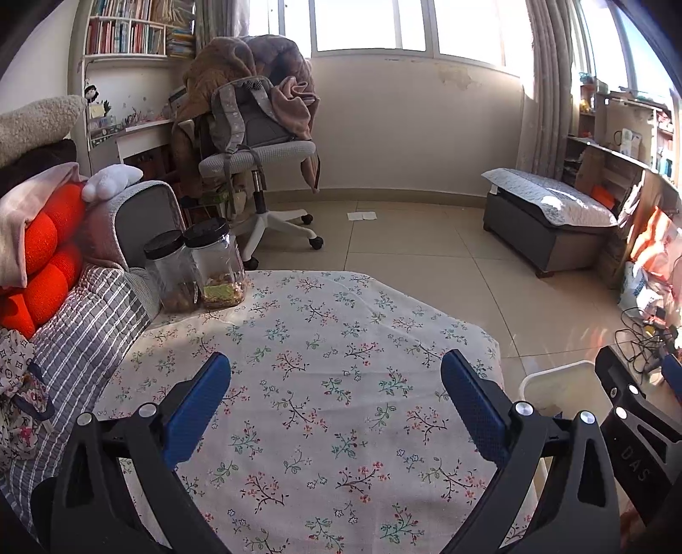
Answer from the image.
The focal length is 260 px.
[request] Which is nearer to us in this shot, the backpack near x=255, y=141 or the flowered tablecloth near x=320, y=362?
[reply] the flowered tablecloth
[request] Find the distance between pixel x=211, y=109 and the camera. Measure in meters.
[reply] It's roughly 0.88 m from the lens.
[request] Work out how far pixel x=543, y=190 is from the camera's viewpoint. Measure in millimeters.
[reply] Close to 820 mm.
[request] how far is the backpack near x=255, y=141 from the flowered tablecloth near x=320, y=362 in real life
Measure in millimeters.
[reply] Approximately 912 mm.
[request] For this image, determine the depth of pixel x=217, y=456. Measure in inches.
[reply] Roughly 10 in.
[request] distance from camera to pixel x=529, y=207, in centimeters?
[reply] Estimated at 92 cm.
